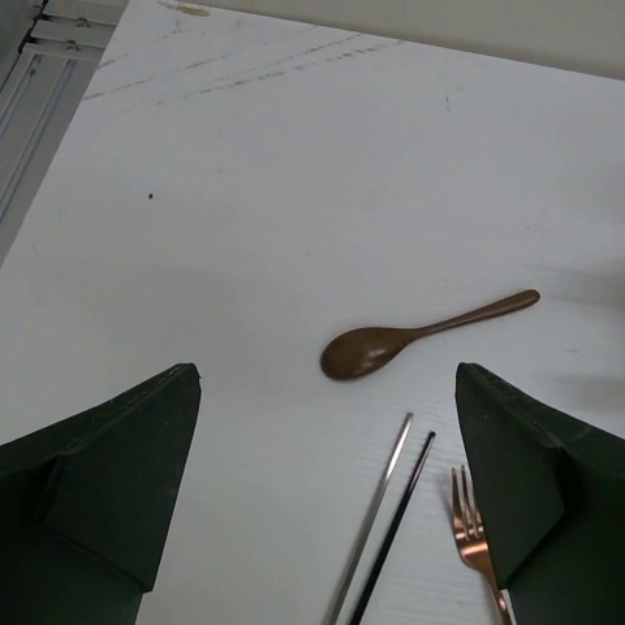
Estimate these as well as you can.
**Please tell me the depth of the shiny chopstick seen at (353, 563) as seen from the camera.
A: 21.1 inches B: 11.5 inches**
B: 11.5 inches

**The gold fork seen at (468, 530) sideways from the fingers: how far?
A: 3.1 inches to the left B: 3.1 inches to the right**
B: 3.1 inches to the right

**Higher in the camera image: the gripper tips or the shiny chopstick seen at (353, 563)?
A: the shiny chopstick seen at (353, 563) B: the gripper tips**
B: the gripper tips

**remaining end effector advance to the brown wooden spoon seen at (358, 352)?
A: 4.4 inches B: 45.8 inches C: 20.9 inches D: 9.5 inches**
A: 4.4 inches

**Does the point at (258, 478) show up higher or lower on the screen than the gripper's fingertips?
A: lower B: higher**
A: lower

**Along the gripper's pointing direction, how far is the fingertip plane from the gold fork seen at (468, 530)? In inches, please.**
0.4 inches

